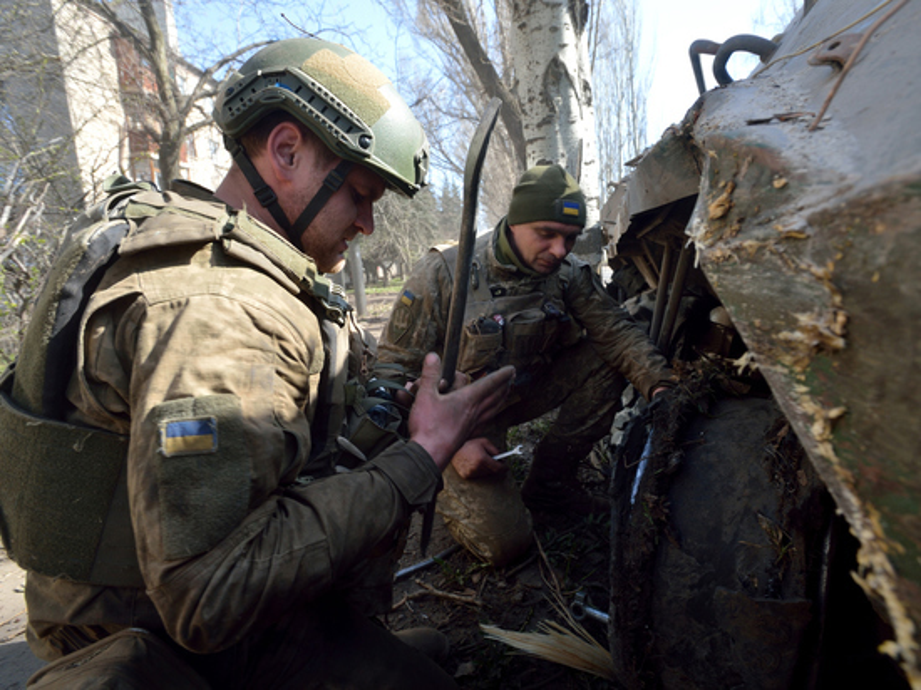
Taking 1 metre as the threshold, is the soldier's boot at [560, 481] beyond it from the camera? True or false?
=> True
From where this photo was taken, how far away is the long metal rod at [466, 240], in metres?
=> Roughly 0.873 metres from the viewpoint.
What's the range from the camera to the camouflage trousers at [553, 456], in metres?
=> That's 1.529 metres.
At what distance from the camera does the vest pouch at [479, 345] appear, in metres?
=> It's roughly 1.400 metres from the lens.
